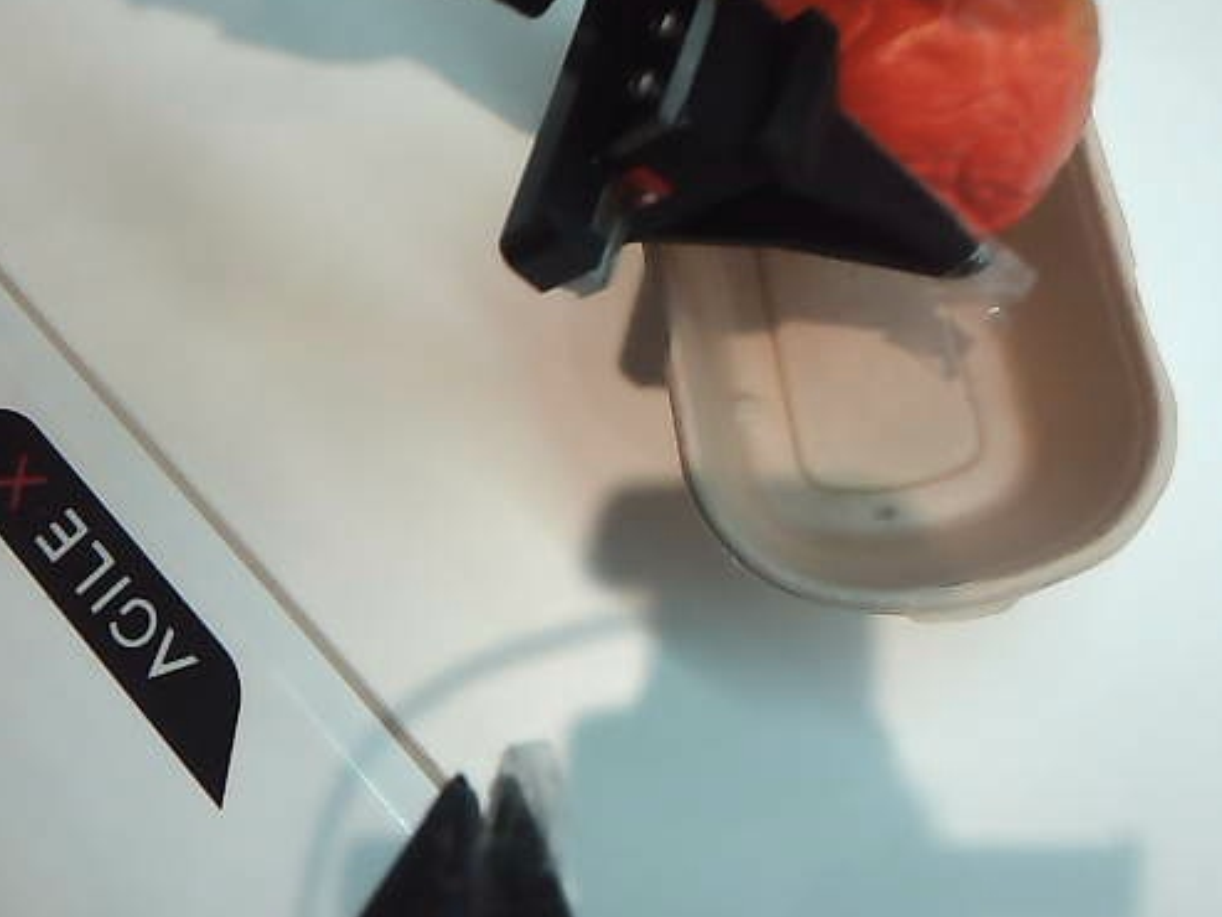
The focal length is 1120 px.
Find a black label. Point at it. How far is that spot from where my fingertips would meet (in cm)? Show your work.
Where the fingertips would meet: pixel (491, 797), depth ≈ 9.6 cm
Black label: pixel (73, 546), depth ≈ 32.8 cm
Forward = object depth - fingertip depth = 32.8 - 9.6 = 23.2 cm
Right of the fingertips ≈ -14.3 cm
Down from the fingertips ≈ 1.7 cm
Total distance = sqrt(forward^2 + right^2 + down^2) = sqrt(23.2^2 + (-14.3)^2 + 1.7^2) = 27.3 cm
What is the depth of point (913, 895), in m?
0.29
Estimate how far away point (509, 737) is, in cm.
30.4
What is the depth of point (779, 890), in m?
0.29
